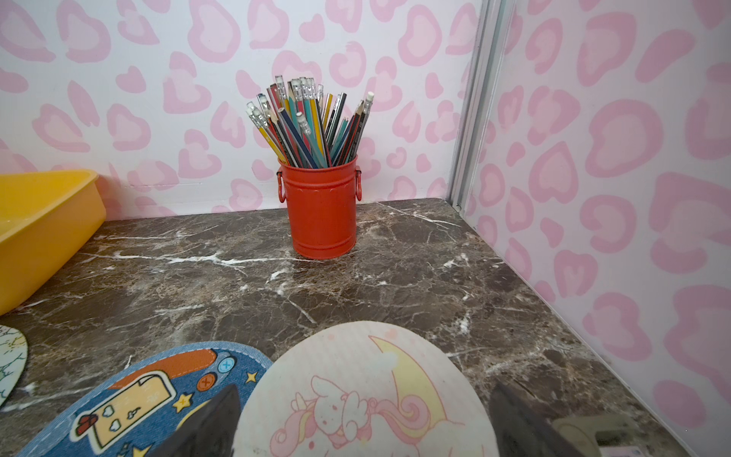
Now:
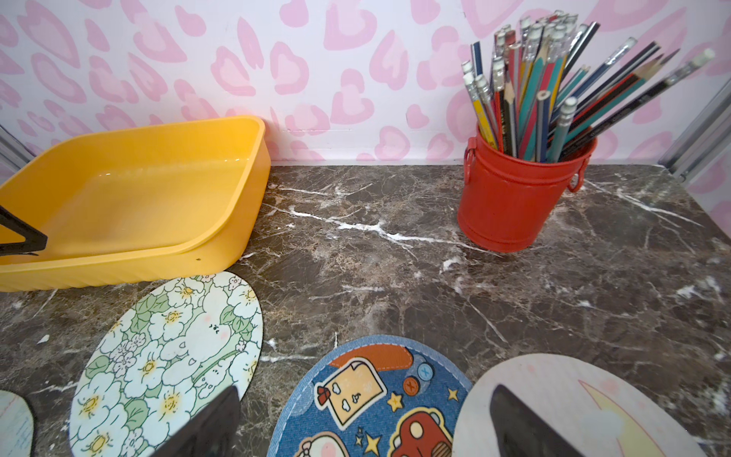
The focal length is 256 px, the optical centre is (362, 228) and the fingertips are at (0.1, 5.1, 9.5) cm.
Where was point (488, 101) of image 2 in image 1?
[267, 127]
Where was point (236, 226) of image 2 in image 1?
[8, 266]
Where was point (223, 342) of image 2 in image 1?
out of view
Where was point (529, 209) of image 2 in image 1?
[327, 212]
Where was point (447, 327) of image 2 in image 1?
[262, 323]
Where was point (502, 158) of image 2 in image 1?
[292, 170]
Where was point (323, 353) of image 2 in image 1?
[104, 380]
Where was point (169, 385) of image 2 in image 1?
out of view
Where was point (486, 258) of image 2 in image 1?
[310, 265]
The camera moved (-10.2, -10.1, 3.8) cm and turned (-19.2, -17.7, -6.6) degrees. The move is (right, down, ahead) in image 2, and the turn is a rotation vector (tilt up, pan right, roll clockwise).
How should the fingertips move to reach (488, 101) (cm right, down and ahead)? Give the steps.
Match in image 1: (267, 127)
Lens distortion: small
Without the rotation = (267, 127) rotated by (19.2, 17.7, 6.6) degrees = (359, 11)
Shift in x = 359 − 488 = -129 px
Pixels from centre = 359 − 362 = -3 px
Depth = (focal length × move right − pixels from centre × move ahead) / shift = (256 × (-10.2) − (-3) × 3.8) / (-129) = (-2611.2 − (-11.4)) / (-129) = -2599.8 / (-129) = 20.2 cm
Right of the camera ≈ 10.0 cm
Down from the camera ≈ -9.3 cm
Offset = (right, down, depth) − fingertips = (10.0, -9.3, 20.2) − (0.1, 5.1, 9.5) = (9.9, -14.4, 10.7) cm
Would the fingertips close on that exact spot? no
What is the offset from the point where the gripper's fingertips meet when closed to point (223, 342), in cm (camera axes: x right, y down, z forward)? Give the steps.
Match in image 1: out of view, so can't triangulate
Depth by eye ≈ 26.0 cm
Right of the camera ≈ -14.1 cm
Down from the camera ≈ 10.8 cm
Offset = (right, down, depth) − fingertips = (-14.1, 10.8, 26.0) − (0.1, 5.1, 9.5) = (-14.2, 5.7, 16.5) cm
Would the fingertips close on that exact spot? no
